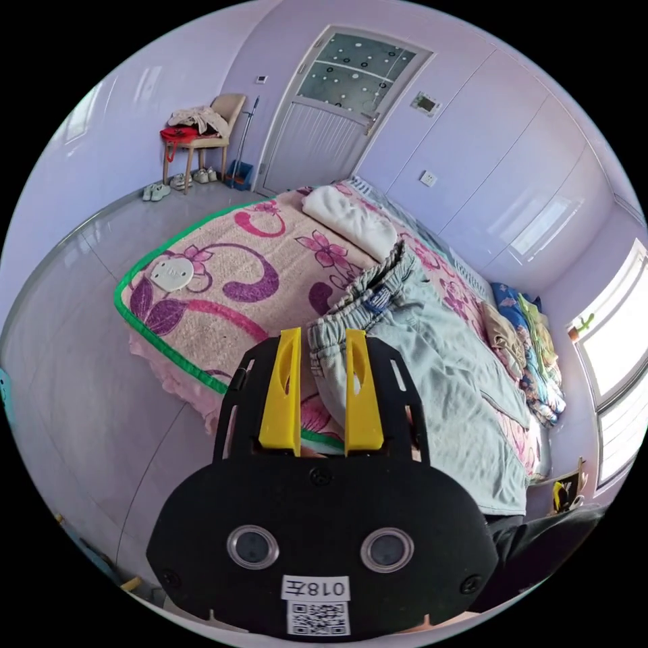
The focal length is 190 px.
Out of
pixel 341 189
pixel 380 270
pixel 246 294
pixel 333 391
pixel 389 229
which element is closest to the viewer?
pixel 333 391

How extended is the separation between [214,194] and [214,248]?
6.723ft

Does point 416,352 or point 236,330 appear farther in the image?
point 416,352

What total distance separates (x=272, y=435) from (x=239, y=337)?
0.228 metres

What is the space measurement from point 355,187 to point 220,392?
1435 mm

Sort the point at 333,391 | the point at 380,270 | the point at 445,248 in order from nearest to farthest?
the point at 333,391 → the point at 380,270 → the point at 445,248

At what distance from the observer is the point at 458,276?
3.592ft

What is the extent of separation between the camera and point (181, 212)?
124.7 centimetres

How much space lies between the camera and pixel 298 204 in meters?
0.556

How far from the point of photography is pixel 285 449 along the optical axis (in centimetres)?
6.1

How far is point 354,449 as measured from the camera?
62 mm

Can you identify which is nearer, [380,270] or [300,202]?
[380,270]

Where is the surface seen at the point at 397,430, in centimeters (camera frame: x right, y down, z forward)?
(2.8, 3.9, 6.4)

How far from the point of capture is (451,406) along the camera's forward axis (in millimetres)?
351

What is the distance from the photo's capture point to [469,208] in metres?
1.236

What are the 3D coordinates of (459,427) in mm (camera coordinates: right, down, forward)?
(325, 240, 354)

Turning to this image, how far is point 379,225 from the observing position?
0.688 metres

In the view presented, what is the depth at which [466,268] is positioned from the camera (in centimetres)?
140.3

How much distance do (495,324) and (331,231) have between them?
3.195ft

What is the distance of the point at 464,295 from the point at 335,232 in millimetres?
832

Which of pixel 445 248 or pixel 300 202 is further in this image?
pixel 445 248

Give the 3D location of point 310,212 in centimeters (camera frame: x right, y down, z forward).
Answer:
(-4.9, -36.6, 53.0)

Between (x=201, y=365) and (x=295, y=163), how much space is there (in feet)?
7.031
